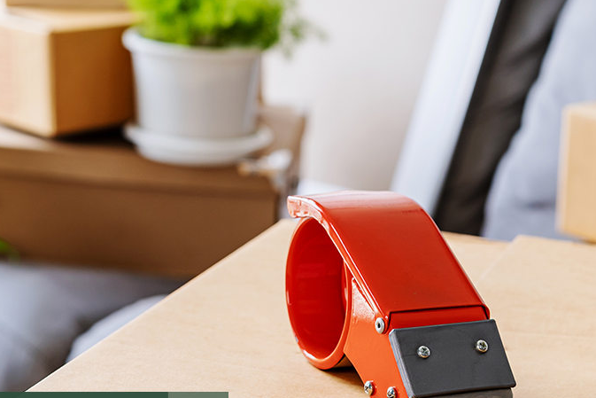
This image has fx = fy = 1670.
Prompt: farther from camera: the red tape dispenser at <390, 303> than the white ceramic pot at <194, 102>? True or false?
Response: false

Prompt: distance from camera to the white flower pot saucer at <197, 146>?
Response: 155.5 centimetres, roughly.

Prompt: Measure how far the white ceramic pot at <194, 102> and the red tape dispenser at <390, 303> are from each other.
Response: 63.3 centimetres

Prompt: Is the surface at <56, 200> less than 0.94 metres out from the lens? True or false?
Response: false

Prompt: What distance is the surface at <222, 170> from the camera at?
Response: That's 158.1 centimetres.

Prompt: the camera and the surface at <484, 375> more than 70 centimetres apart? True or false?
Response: true

